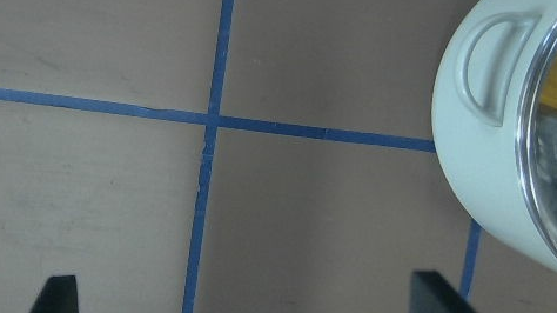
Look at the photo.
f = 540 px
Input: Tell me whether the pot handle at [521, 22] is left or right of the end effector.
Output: Right.
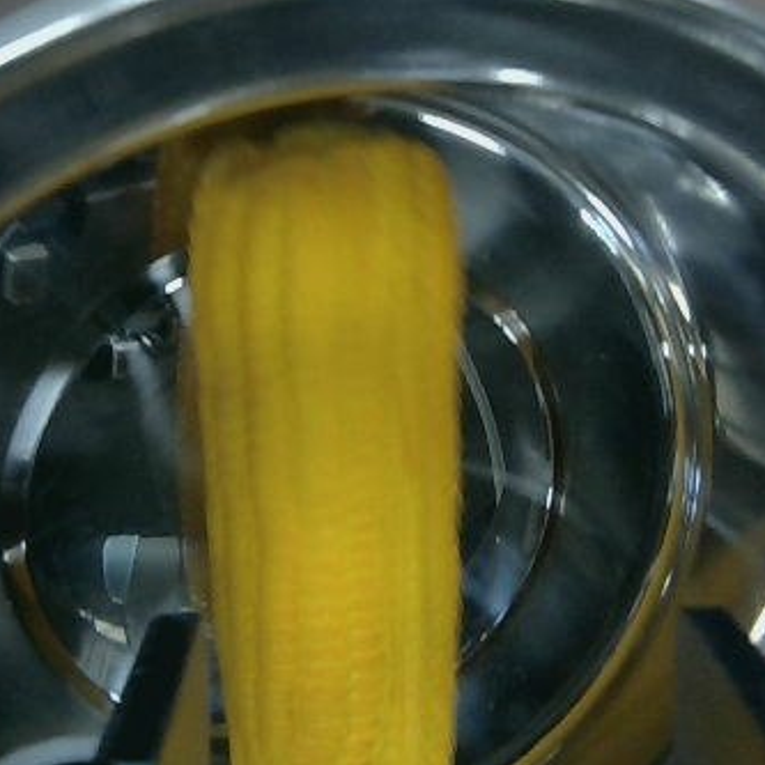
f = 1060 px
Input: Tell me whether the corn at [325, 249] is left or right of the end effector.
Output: Left.
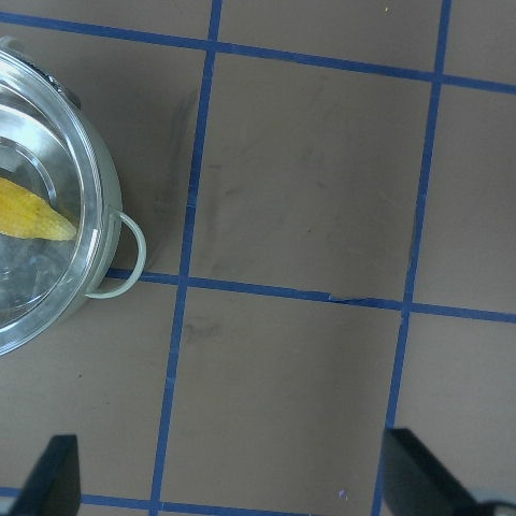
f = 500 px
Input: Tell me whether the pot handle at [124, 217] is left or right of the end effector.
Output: Left.
